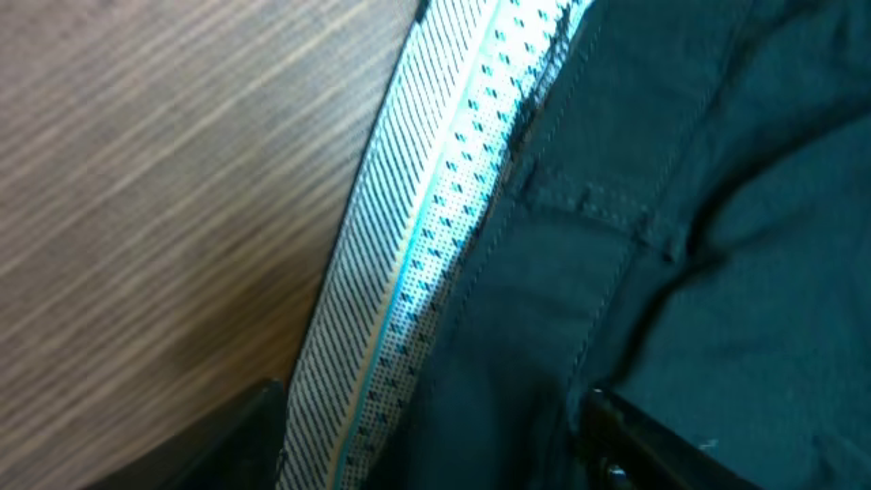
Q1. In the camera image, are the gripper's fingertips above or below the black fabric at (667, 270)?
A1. below

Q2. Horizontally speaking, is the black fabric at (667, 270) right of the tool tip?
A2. yes

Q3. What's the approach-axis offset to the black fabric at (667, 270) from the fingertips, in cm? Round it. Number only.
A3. 5

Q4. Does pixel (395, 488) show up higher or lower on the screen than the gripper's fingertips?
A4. lower

